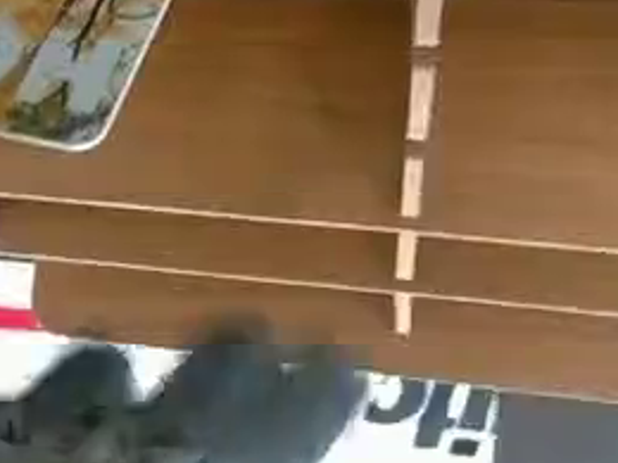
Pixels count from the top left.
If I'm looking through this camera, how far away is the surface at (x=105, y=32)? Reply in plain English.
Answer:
The surface at (x=105, y=32) is at a depth of 10.8 cm.
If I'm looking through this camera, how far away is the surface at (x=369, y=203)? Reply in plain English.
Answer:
The surface at (x=369, y=203) is at a depth of 21.2 cm.
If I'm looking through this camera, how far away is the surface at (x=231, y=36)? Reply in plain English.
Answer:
The surface at (x=231, y=36) is at a depth of 22.3 cm.
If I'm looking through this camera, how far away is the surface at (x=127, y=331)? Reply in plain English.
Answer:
The surface at (x=127, y=331) is at a depth of 25.9 cm.
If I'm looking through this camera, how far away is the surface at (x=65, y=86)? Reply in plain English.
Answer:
The surface at (x=65, y=86) is at a depth of 10.4 cm.
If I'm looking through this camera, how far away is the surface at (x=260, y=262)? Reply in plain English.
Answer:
The surface at (x=260, y=262) is at a depth of 24.1 cm.
